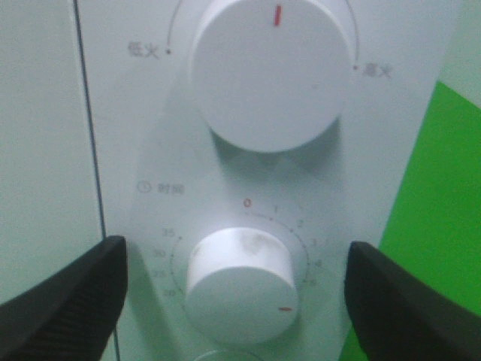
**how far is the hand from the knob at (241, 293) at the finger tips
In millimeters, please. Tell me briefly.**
About 9 mm.

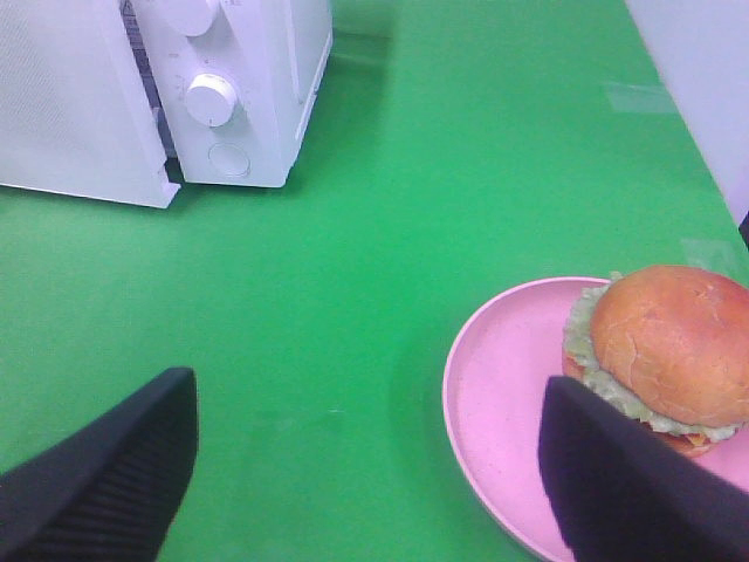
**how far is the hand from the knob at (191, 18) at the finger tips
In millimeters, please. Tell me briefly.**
About 360 mm.

